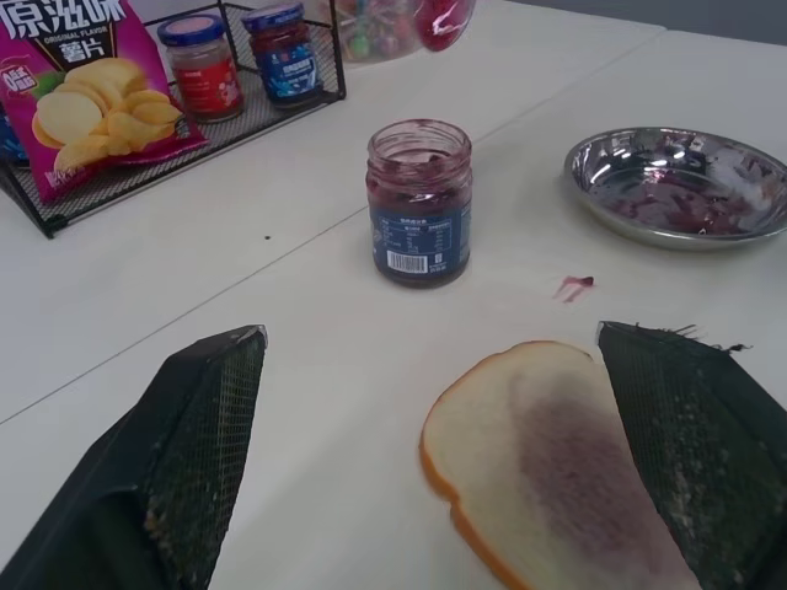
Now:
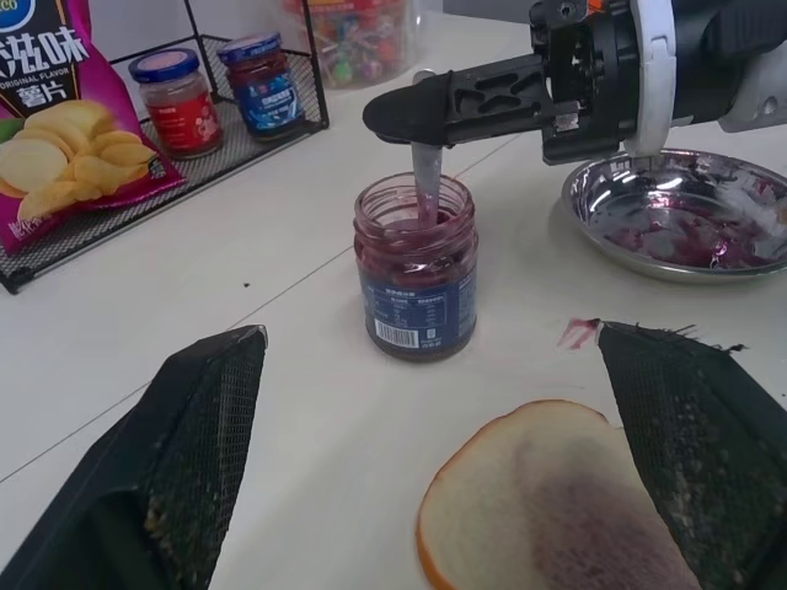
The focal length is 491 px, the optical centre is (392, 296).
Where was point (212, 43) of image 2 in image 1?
[234, 11]
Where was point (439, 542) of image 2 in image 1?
[439, 450]
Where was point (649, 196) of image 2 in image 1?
[647, 172]
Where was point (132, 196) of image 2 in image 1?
[158, 153]
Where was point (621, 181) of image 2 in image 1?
[621, 156]
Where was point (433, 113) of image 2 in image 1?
moved
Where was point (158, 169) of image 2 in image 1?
[183, 129]
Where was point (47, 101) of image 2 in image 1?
[86, 57]
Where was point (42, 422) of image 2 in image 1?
[82, 348]
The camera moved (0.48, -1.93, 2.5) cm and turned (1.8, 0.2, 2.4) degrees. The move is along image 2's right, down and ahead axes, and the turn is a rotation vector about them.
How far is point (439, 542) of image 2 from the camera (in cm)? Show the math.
In image 1: (439, 450)
Lens distortion: small
Corrected for the turn = (439, 450) rotated by (-1.8, -0.2, -2.4) degrees = (445, 465)
Parallax in y = 465 − 542 = -77 px
Pixels from centre = 465 − 296 = 169 px
Depth = (focal length × move down − pixels from centre × move ahead) / parallax = (491 × (-1.93) − 169 × 2.5) / (-77) = (-947.63 − 422.5) / (-77) = -1370.13 / (-77) = 17.8 cm
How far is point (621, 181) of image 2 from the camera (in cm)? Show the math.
In image 1: (621, 156)
Lens distortion: small
Corrected for the turn = (621, 156) rotated by (-1.8, -0.2, -2.4) degrees = (611, 163)
Parallax in y = 163 − 181 = -18 px
Pixels from centre = 163 − 296 = -133 px
Depth = (focal length × move down − pixels from centre × move ahead) / parallax = (491 × (-1.93) − (-133) × 2.5) / (-18) = (-947.63 − (-332.5)) / (-18) = -615.13 / (-18) = 34.2 cm
